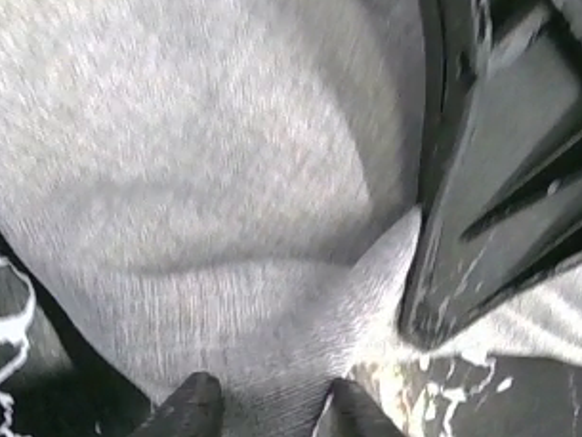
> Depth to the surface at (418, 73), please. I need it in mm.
Approximately 220 mm.
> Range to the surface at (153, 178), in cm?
Depth: 19 cm.
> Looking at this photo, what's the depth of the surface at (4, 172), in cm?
The camera is 18 cm from the surface at (4, 172).
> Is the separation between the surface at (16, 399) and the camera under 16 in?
yes
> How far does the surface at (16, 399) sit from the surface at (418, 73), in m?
Best guess: 0.14 m.
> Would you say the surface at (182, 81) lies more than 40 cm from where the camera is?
no
